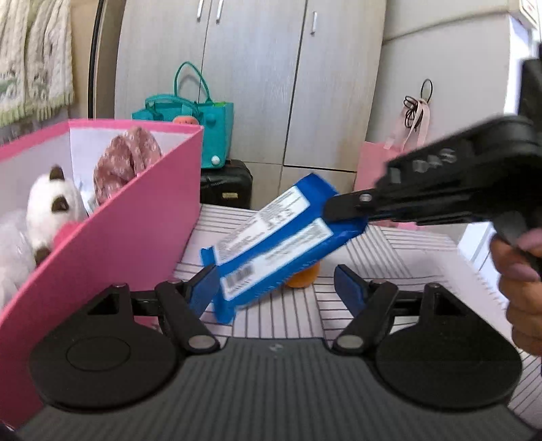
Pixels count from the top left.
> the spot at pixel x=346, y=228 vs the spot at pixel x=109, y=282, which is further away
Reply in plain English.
Checking the spot at pixel x=346, y=228 against the spot at pixel x=109, y=282, the farther from the camera turns out to be the spot at pixel x=346, y=228.
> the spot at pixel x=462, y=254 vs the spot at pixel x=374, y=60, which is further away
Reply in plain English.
Checking the spot at pixel x=462, y=254 against the spot at pixel x=374, y=60, the farther from the camera turns out to be the spot at pixel x=374, y=60.
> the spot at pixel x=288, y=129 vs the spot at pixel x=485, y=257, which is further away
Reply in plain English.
Checking the spot at pixel x=288, y=129 against the spot at pixel x=485, y=257, the farther from the camera turns out to be the spot at pixel x=288, y=129.
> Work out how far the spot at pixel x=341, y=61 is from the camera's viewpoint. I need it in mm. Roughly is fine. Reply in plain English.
In this image, the depth of the spot at pixel x=341, y=61 is roughly 860 mm.
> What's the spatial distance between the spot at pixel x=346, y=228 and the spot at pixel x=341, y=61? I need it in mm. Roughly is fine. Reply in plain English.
Straight-line distance, the spot at pixel x=346, y=228 to the spot at pixel x=341, y=61: 946 mm.
